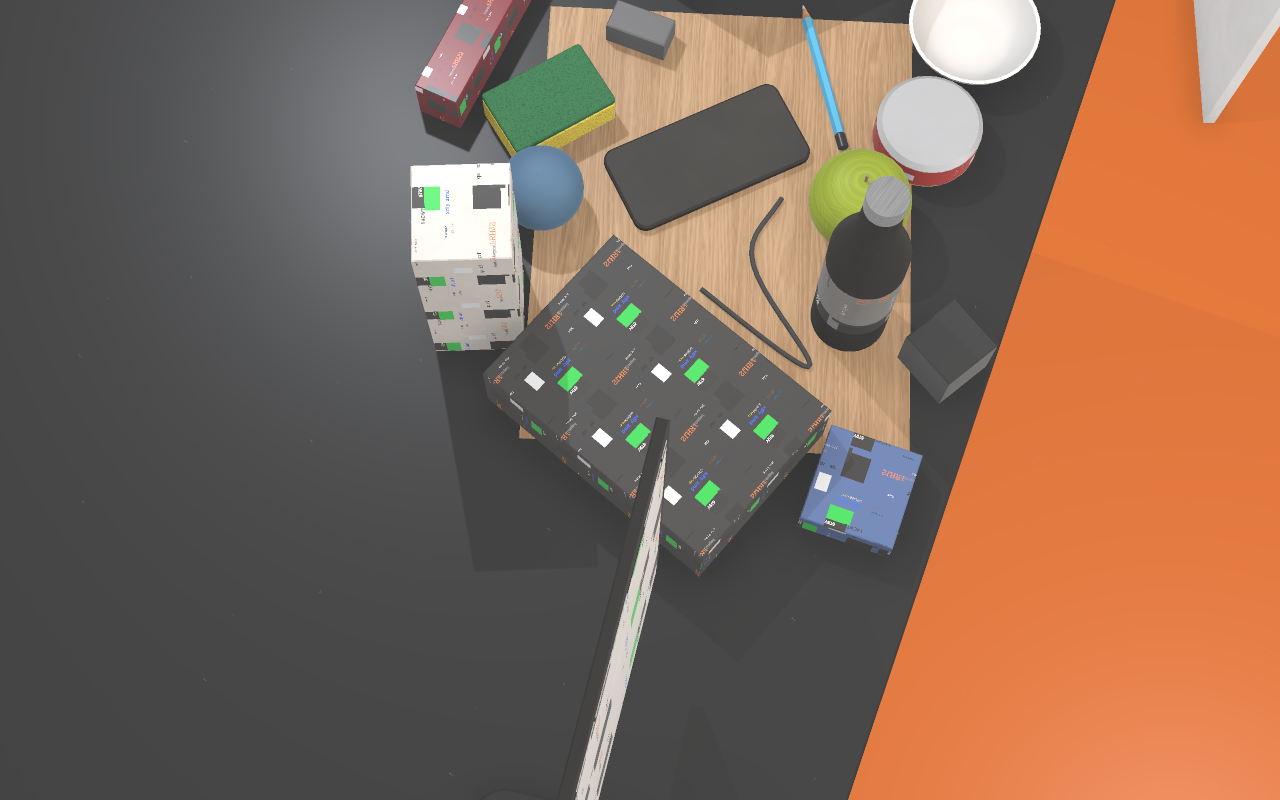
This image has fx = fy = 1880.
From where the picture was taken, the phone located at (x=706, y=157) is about 1.51 m away.
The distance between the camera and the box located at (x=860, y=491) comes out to 1.41 m.
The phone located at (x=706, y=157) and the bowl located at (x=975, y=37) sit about 0.25 m from each other.
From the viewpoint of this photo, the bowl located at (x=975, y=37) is 1.55 m away.
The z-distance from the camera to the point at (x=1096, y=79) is 2.47 m.
